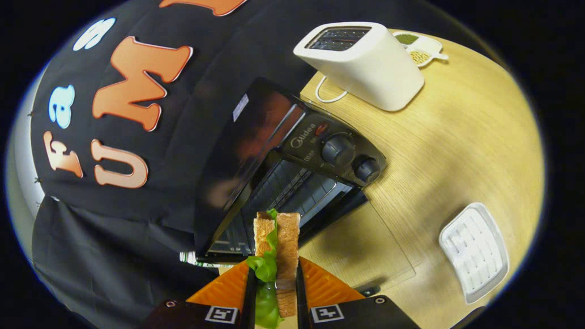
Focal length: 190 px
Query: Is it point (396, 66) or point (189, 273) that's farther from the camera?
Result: point (189, 273)
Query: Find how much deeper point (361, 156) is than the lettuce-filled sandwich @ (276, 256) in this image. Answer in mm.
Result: 89
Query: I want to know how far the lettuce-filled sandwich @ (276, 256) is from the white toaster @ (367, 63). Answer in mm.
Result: 255
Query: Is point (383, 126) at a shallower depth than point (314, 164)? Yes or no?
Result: no
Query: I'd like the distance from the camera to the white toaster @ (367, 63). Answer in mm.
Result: 185
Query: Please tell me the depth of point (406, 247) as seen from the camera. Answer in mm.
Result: 203
